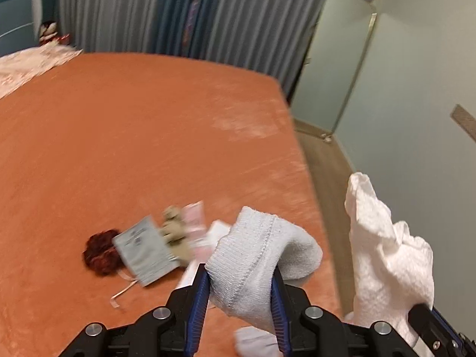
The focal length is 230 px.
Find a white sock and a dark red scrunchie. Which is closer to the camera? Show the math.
White sock: pixel (258, 254), depth ≈ 11.3 cm
Dark red scrunchie: pixel (100, 254), depth ≈ 33.2 cm
Comparison: 11.3 < 33.2
Answer: white sock
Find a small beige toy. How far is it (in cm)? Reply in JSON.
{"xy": [173, 235], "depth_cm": 37.1}
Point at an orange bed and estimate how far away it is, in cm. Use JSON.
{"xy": [85, 145], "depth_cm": 51.3}
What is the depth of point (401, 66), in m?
1.084
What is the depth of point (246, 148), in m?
0.659
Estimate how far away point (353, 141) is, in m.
1.684
